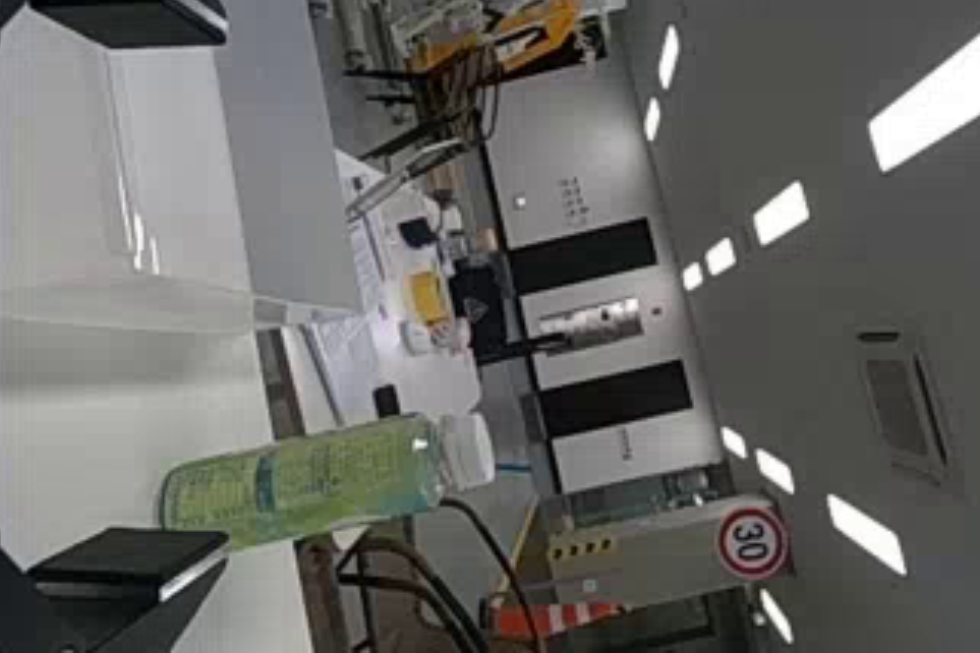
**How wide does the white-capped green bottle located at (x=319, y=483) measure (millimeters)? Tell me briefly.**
The white-capped green bottle located at (x=319, y=483) is roughly 50 millimeters across.

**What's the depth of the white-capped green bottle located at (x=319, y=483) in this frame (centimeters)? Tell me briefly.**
The white-capped green bottle located at (x=319, y=483) appears at a camera distance of 34.8 centimeters.

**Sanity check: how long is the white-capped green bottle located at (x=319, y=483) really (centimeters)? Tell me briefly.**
Tip to tip, the white-capped green bottle located at (x=319, y=483) measures about 17.8 centimeters.

